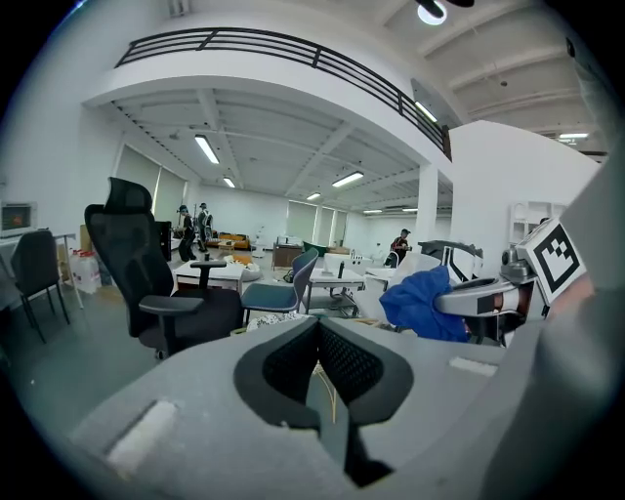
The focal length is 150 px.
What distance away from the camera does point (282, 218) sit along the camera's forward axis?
5.14 meters

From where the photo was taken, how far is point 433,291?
0.16 metres

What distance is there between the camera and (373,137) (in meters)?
1.90

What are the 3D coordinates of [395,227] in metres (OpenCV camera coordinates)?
(2.977, -0.779, 4.991)

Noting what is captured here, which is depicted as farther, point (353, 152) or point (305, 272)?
point (353, 152)

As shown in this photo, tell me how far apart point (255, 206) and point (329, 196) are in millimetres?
2576

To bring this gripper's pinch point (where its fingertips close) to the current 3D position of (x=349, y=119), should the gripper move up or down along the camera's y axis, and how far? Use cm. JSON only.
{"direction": "up", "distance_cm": 155.2}

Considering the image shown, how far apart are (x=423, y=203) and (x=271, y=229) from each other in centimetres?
451.3

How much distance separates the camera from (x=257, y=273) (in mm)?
3004

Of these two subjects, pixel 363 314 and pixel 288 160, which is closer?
pixel 363 314

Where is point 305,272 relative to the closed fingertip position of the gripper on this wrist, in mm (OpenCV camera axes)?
(-65, 97, 781)

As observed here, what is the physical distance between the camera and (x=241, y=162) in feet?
11.22

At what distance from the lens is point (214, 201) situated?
176.54 inches

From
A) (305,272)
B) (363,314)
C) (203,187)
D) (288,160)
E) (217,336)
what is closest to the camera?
(217,336)

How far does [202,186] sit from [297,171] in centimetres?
349.1

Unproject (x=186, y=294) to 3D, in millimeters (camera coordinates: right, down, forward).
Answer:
(-805, 290, 733)

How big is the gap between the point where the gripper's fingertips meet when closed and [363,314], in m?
1.08

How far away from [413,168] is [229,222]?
18.169ft

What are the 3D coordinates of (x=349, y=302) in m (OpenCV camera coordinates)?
(0.425, 0.667, 1.737)

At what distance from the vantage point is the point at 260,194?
4831 mm

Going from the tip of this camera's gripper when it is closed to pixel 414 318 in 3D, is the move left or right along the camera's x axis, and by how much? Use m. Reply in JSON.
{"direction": "right", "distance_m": 0.130}

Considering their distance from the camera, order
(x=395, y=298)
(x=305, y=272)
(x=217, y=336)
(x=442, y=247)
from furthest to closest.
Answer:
(x=442, y=247) → (x=305, y=272) → (x=217, y=336) → (x=395, y=298)

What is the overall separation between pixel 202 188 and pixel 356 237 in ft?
18.70

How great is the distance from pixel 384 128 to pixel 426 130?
64.20 inches

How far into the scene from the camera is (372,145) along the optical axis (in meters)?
2.12

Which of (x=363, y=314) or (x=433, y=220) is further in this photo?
(x=433, y=220)

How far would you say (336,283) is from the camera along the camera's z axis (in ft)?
5.03
